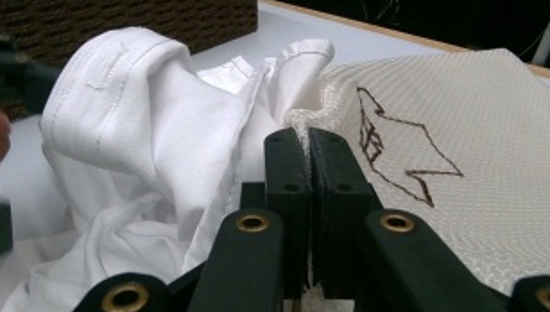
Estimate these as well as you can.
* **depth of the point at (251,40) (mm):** 476
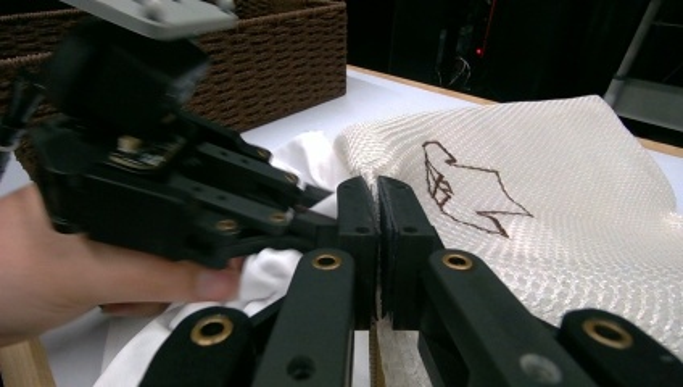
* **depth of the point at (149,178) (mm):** 131
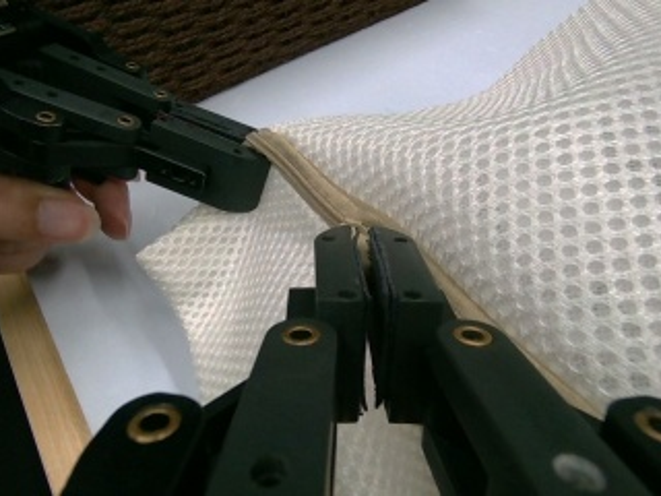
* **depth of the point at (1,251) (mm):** 183
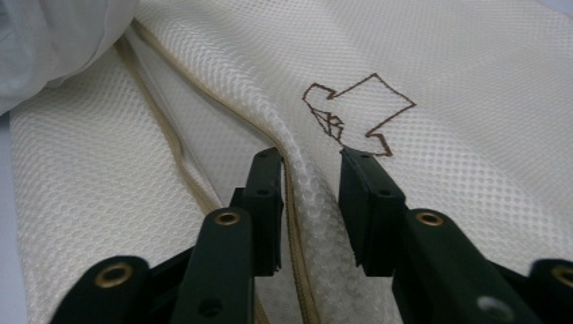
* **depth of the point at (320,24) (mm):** 212
